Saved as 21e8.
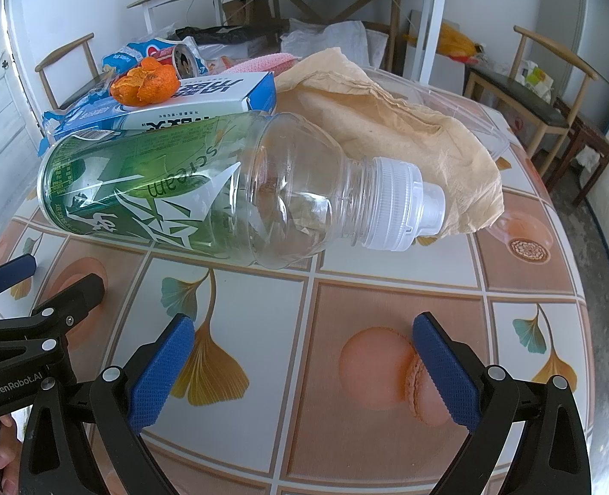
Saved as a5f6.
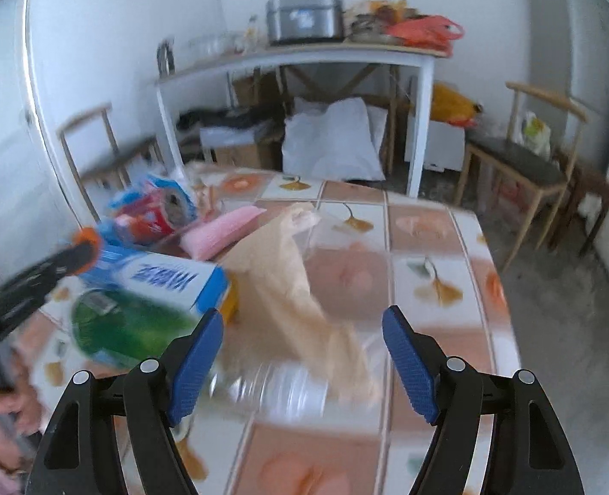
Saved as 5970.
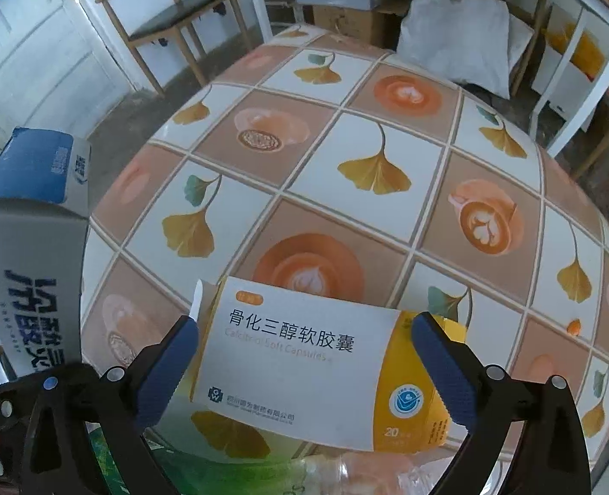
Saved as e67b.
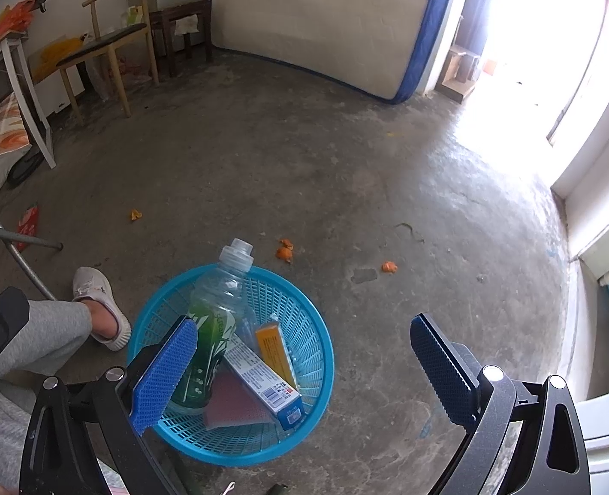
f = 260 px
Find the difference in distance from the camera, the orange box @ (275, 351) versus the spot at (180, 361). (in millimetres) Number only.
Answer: 230
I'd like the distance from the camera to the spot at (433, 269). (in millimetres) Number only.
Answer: 613
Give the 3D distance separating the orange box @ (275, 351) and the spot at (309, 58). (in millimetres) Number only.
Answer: 1369
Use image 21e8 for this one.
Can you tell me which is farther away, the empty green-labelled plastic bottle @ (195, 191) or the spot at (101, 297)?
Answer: spot at (101, 297)
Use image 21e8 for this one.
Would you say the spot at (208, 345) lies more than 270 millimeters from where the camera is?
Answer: No.
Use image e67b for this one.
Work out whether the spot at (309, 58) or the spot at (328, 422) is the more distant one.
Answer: spot at (309, 58)
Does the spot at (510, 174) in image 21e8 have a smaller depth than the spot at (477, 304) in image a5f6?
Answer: Yes.
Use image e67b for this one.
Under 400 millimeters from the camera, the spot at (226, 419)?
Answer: Yes.
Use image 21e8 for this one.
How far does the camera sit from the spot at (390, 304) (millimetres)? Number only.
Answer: 136
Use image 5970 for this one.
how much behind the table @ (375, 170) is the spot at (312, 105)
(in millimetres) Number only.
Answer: 36
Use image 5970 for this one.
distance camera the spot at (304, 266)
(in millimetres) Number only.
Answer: 197
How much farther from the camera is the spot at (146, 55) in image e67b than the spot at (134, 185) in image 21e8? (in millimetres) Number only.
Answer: 912
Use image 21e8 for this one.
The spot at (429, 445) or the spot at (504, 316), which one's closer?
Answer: spot at (429, 445)
